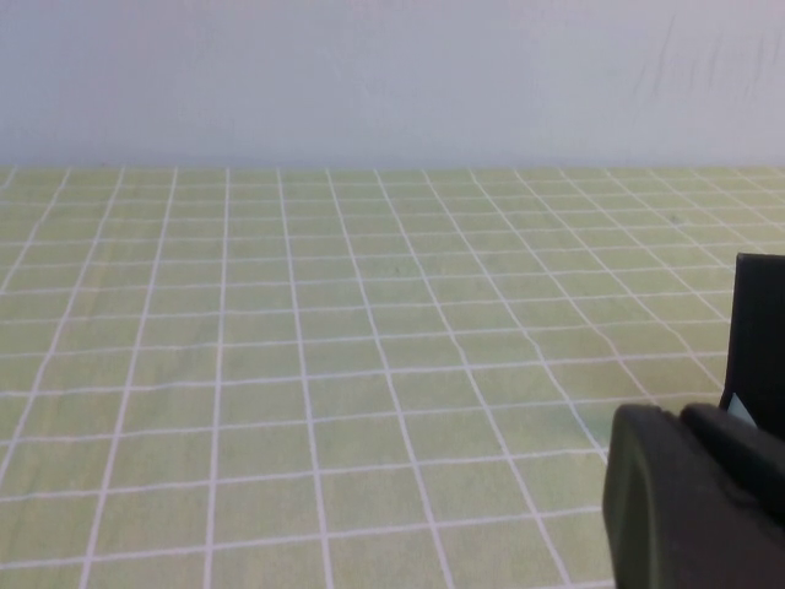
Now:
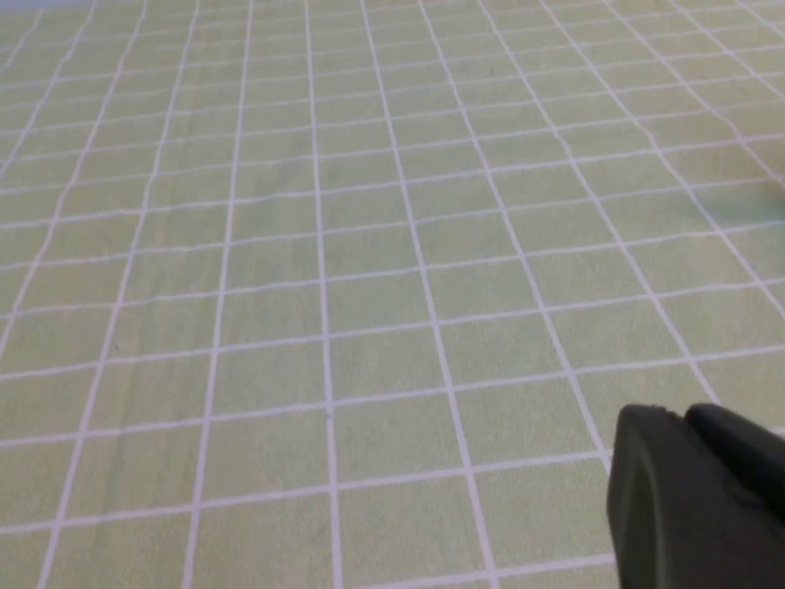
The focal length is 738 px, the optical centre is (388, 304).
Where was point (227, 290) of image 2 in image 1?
[110, 488]
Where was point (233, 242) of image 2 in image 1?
[123, 434]
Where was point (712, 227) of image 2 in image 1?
[591, 444]
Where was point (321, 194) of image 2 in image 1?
[222, 385]
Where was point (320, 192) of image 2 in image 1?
[221, 383]
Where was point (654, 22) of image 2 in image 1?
[544, 237]
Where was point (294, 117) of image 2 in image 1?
[204, 302]
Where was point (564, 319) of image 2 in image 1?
[452, 537]
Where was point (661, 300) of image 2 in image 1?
[544, 519]
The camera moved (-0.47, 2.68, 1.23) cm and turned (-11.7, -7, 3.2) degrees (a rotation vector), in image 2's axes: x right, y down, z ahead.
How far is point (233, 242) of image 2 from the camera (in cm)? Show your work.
Match in image 1: (123, 434)
Lens distortion: small
Corrected for the turn = (123, 434) rotated by (11.7, 7, -3.2) degrees = (228, 291)
Shift in y = 291 − 242 = 49 px
Pixels from centre = 291 − 304 = -13 px
Depth = (focal length × move down − pixels from centre × move ahead) / shift = (738 × 2.68 − (-13) × 1.23) / 49 = (1977.84 − (-15.99)) / 49 = 1993.83 / 49 = 40.7 cm
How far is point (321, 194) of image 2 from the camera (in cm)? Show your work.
Match in image 1: (222, 385)
Lens distortion: small
Corrected for the turn = (222, 385) rotated by (11.7, 7, -3.2) degrees = (316, 240)
Shift in y = 240 − 194 = 46 px
Pixels from centre = 240 − 304 = -64 px
Depth = (focal length × move down − pixels from centre × move ahead) / shift = (738 × 2.68 − (-64) × 1.23) / 46 = (1977.84 − (-78.72)) / 46 = 2056.56 / 46 = 44.7 cm
